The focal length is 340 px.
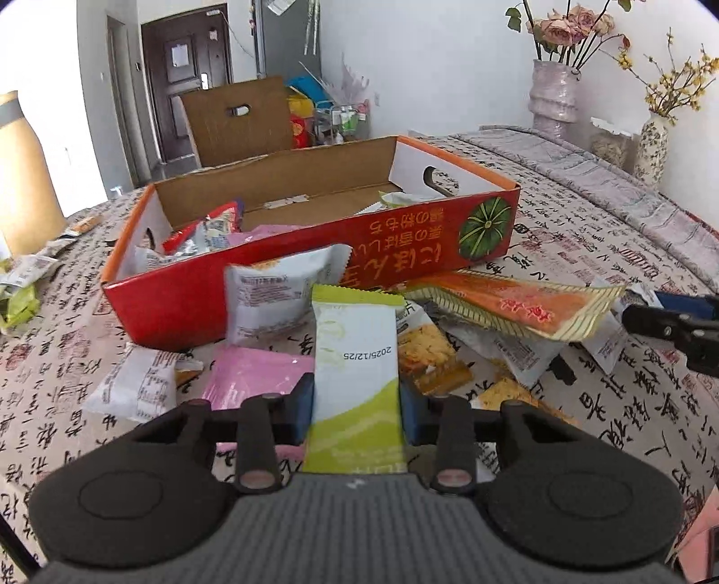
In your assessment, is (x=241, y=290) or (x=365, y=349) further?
(x=241, y=290)

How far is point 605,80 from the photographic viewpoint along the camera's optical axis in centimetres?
51.8

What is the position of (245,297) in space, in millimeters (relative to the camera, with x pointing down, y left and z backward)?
(-1, 63, -183)

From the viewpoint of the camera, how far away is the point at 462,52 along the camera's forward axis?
984 mm

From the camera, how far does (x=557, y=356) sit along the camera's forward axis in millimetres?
205

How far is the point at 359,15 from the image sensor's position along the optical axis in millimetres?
1562

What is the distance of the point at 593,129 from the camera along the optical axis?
1.967 feet

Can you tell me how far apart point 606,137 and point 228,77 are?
457.6cm

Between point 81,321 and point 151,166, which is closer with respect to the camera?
point 81,321

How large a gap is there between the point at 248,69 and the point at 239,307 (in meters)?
4.762

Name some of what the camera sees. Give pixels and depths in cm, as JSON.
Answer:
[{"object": "white packet", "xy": [279, 292], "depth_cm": 18.7}, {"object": "pink packet", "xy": [252, 373], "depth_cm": 17.8}, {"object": "red cardboard box", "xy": [180, 301], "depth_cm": 19.3}, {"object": "orange packet", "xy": [517, 305], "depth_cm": 16.4}]

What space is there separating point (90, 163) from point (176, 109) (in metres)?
2.277

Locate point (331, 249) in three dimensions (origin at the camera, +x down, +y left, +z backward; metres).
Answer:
(-0.029, 0.015, -0.199)

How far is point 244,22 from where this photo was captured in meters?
3.092

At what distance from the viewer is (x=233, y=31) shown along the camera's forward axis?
3.133 m

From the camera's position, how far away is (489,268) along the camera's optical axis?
0.941ft

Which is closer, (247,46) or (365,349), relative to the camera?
(365,349)

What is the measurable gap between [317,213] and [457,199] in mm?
201
